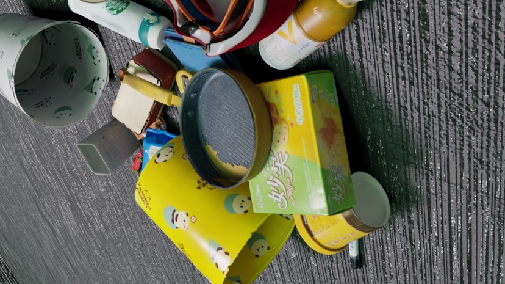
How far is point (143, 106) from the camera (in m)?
1.07
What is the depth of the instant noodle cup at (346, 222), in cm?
91.0
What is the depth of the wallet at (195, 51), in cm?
96.3
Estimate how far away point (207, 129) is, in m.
0.92
